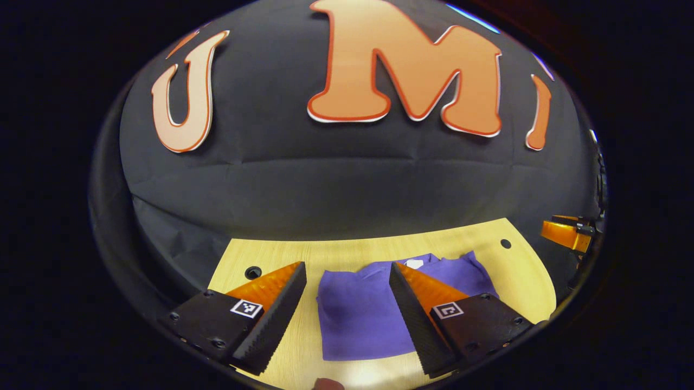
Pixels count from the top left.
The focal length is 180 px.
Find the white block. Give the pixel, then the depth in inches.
Not in view
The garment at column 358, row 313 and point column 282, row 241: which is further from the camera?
Point column 282, row 241
